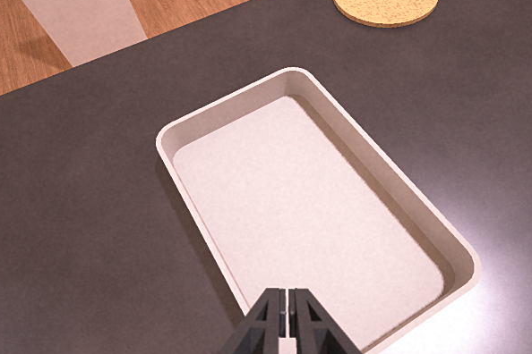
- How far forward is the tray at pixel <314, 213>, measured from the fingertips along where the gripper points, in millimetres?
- 121 mm
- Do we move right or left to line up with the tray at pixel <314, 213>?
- right
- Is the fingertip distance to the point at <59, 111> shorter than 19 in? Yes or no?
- yes
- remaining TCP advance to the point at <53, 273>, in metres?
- 0.11 m
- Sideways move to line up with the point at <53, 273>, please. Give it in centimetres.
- left 16 cm
